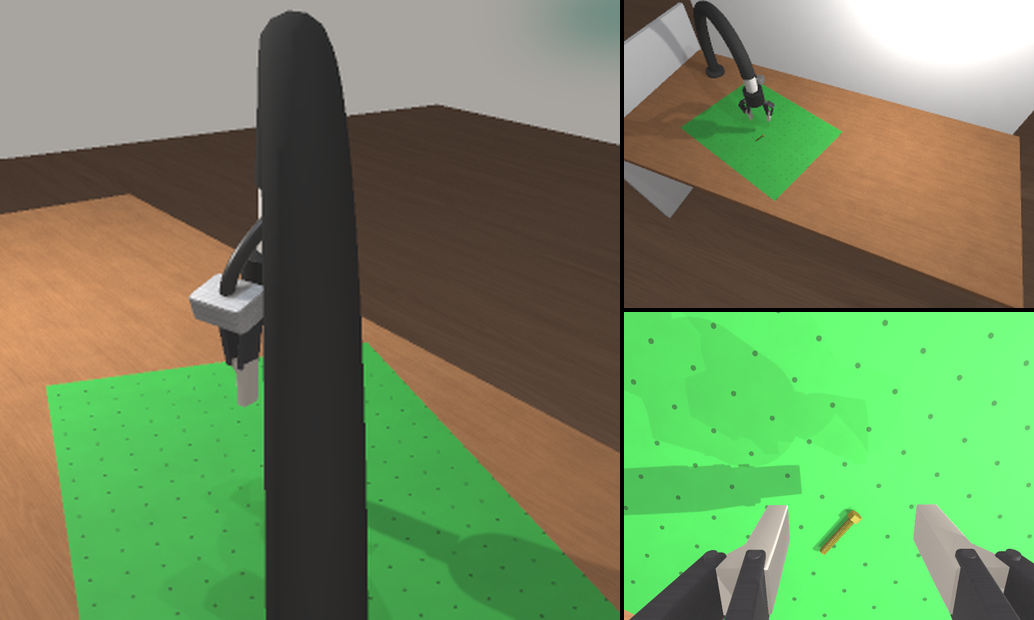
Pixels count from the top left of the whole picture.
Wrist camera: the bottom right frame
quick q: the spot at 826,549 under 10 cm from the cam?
no
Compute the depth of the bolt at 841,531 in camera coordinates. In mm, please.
217 mm
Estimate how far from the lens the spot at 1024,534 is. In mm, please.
223 mm
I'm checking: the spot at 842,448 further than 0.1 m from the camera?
yes
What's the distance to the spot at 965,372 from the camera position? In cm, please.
19.1 cm
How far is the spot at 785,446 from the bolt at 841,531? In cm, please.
7.7 cm
